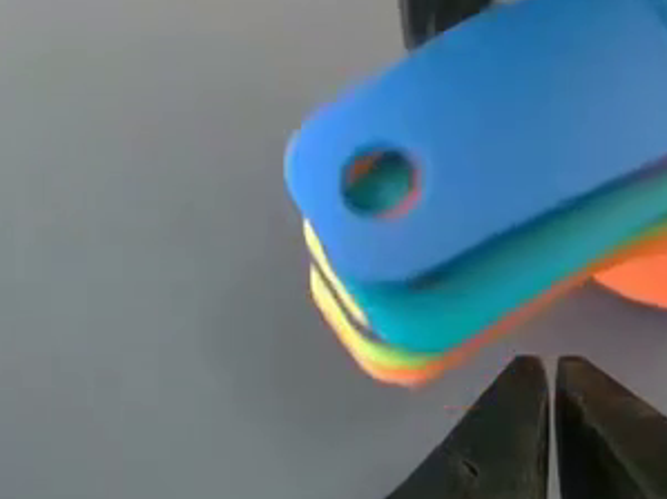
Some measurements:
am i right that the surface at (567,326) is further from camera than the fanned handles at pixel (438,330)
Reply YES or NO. YES
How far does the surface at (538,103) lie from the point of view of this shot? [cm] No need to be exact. about 10cm
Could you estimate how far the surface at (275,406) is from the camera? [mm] about 145mm
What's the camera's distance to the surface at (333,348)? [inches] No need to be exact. about 6in
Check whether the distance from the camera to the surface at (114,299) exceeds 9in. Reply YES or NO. NO
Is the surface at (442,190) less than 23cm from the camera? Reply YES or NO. YES
